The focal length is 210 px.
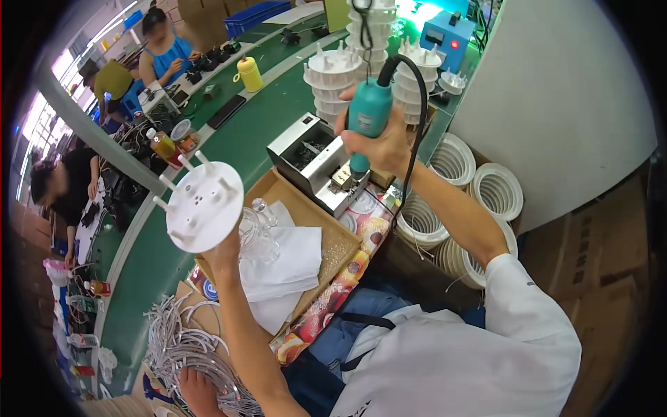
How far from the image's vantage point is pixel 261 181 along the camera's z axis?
481 millimetres

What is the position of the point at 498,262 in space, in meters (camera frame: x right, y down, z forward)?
(0.236, 0.086, 0.241)

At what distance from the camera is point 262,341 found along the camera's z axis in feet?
0.885

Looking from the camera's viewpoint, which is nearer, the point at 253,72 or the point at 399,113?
the point at 399,113

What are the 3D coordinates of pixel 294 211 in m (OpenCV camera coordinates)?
(-0.105, 0.017, 0.512)

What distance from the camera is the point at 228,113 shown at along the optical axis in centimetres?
64.6

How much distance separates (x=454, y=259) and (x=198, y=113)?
105.6 centimetres

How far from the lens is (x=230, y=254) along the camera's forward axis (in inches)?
9.33

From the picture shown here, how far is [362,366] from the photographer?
1.178 ft

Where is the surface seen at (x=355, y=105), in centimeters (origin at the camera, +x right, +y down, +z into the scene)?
(1.8, -10.1, 20.0)

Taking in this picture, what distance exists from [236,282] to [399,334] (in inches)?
13.78

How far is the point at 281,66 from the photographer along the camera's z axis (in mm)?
717

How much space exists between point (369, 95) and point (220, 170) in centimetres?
17.6

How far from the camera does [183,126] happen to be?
0.537 meters

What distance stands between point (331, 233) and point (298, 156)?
0.187m

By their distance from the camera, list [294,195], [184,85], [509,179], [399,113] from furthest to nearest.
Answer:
[184,85], [509,179], [294,195], [399,113]

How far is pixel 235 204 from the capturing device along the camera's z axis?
0.635 feet

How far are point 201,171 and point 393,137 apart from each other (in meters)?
0.225

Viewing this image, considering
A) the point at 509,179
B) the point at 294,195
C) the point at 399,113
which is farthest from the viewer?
the point at 509,179

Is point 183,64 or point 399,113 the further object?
point 183,64

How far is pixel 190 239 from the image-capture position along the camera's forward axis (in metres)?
0.177

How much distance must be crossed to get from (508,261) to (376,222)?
0.317m
